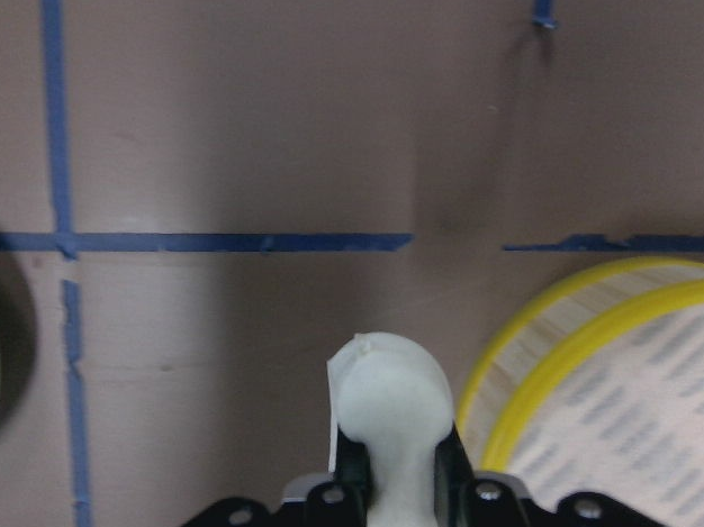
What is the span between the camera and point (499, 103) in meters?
0.278

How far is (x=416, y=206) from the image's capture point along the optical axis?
0.287 meters

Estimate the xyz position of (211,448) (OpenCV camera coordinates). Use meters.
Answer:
(-0.083, 0.110, 0.308)

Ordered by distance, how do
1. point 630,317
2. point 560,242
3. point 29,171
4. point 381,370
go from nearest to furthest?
point 381,370, point 630,317, point 29,171, point 560,242

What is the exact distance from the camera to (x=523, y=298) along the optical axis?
0.992ft

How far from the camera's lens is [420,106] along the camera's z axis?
0.276 metres

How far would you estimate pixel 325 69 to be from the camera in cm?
26.9

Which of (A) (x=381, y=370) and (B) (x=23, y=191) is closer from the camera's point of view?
(A) (x=381, y=370)

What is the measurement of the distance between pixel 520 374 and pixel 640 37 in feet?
0.623

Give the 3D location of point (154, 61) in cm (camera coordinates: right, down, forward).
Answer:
(-9.9, -10.2, 26.3)

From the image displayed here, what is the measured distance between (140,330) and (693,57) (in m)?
0.337

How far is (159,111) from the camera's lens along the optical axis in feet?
0.879

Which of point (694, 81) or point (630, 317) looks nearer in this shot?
point (630, 317)

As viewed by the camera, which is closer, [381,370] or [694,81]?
[381,370]

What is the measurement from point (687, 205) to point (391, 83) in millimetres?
183

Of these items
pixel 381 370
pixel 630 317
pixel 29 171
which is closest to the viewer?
pixel 381 370

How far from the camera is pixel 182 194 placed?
0.910 ft

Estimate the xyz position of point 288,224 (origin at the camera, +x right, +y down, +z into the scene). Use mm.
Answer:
(-35, -21, 284)

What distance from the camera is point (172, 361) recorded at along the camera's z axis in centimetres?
29.6

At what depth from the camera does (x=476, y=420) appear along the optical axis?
0.907ft

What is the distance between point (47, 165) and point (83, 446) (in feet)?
0.525

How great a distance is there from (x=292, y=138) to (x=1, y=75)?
14.6 cm

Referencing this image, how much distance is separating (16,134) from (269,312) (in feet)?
0.518
